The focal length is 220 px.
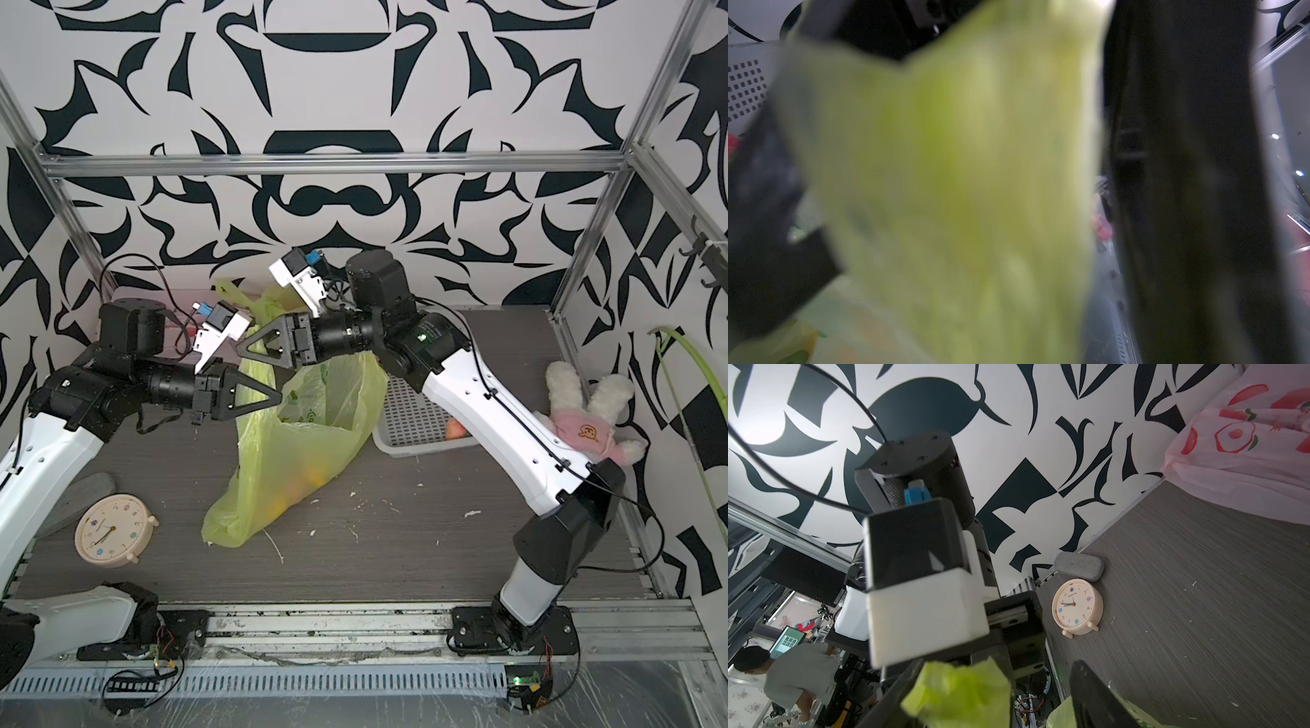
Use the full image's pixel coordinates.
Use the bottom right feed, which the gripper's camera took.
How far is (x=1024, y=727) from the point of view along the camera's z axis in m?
0.52

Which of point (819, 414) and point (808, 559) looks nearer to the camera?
point (819, 414)

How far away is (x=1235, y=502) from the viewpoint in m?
0.44

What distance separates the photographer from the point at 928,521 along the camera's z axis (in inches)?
2.79

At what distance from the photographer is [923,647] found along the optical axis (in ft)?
0.20

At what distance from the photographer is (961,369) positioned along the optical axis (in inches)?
17.30

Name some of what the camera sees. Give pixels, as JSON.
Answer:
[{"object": "handle", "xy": [959, 690]}]

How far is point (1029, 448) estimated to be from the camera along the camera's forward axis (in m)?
0.56

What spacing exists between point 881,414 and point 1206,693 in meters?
0.74

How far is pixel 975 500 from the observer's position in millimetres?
597

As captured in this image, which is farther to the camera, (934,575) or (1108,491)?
(1108,491)

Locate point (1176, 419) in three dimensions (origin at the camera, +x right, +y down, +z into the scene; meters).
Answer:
(0.393, -0.295, 0.582)

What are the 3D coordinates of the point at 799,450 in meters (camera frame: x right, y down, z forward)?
(-0.477, -0.194, 0.451)

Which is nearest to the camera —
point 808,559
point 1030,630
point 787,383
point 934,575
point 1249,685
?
point 934,575

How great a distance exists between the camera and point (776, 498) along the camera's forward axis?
49.2 cm

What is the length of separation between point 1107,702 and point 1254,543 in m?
0.49

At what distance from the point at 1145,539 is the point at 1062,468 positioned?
25.9 cm

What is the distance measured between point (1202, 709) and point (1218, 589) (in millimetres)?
178
